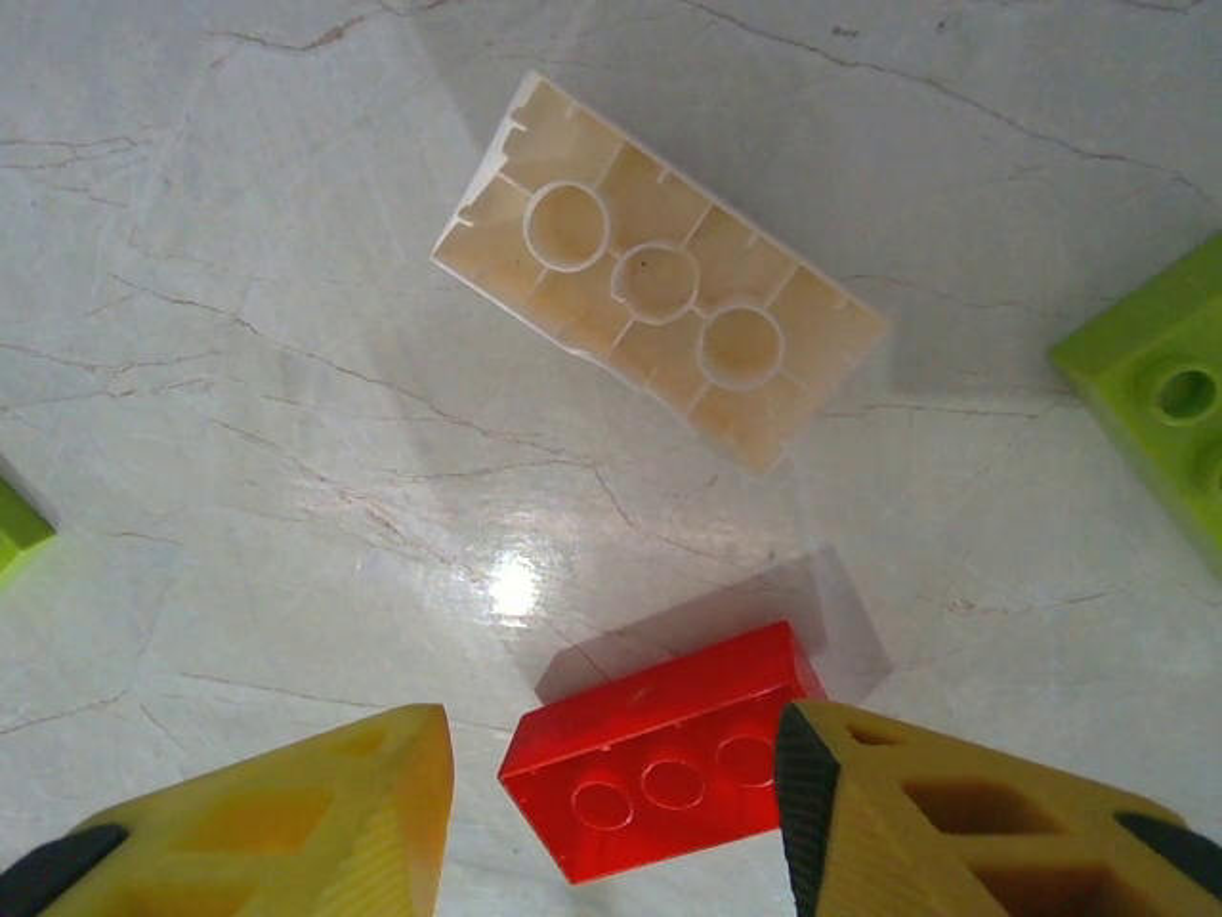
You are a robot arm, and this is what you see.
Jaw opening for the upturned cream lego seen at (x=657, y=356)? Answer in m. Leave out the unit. 0.031
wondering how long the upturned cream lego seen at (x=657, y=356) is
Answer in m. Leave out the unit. 0.063
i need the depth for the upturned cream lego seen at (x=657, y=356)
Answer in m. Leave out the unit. 0.122
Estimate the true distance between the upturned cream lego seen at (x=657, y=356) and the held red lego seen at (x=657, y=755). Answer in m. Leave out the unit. 0.077
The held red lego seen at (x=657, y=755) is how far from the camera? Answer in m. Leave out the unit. 0.144
